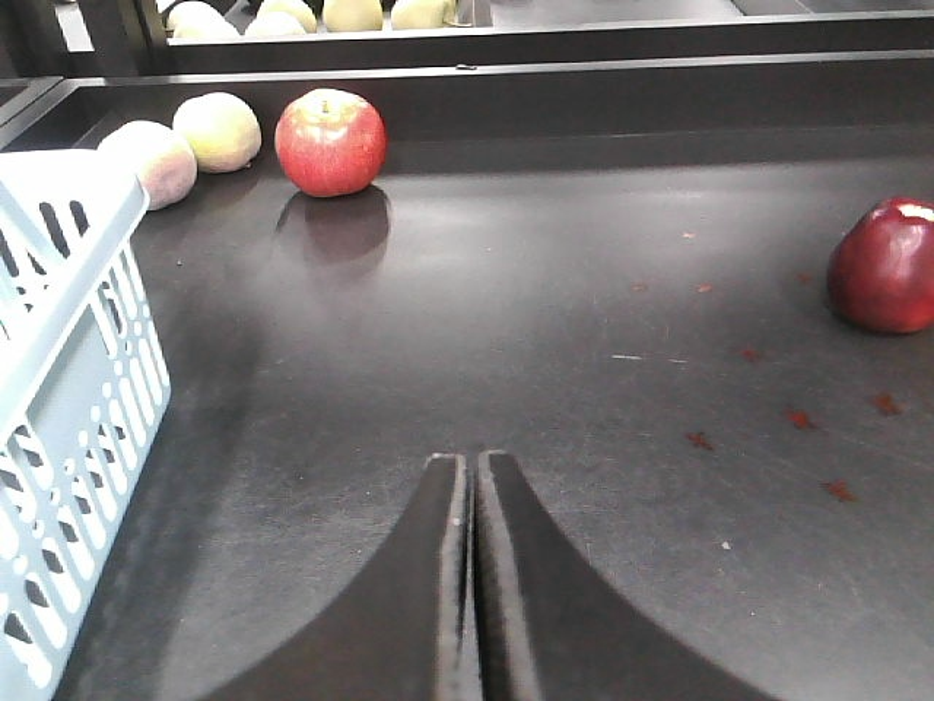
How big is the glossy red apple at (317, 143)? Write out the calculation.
Physical span: about 10.0 cm
Edges: (275, 143), (386, 143)
Span in the image = 386 - 275 = 111 px
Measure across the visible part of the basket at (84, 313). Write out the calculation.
Physical span: about 24.4 cm
Edges: (84, 151), (84, 615)
Span in the image = 615 - 151 = 464 px
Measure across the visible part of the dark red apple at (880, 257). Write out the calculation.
Physical span: about 8.4 cm
Edges: (880, 203), (880, 330)
Span in the image = 330 - 203 = 127 px
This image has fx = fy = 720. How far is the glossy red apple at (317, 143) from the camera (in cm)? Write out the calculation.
Distance = focal length * physical span / span in the image = 720 * 10.0 / 111 = 64.9 cm
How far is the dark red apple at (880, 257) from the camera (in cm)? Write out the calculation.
Distance = focal length * physical span / span in the image = 720 * 8.4 / 127 = 47.6 cm
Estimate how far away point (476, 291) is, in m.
0.563
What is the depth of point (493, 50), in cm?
84.7
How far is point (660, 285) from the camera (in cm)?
55.8
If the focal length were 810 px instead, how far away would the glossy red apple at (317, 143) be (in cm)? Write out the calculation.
Distance = focal length * physical span / span in the image = 810 * 10.0 / 111 = 73.0 cm
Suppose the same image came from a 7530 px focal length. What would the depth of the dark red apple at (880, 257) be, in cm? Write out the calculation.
Distance = focal length * physical span / span in the image = 7530 * 8.4 / 127 = 498.0 cm
